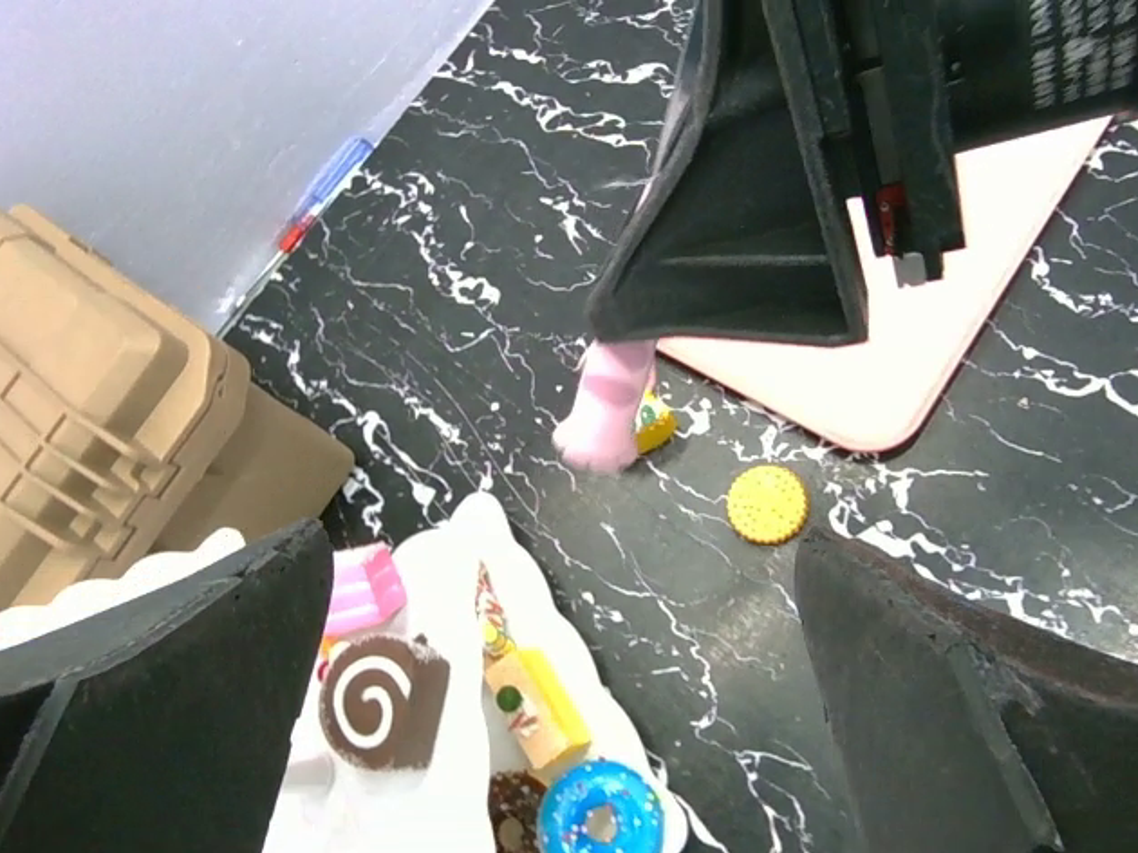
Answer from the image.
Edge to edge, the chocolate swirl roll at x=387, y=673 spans 5.4 centimeters.
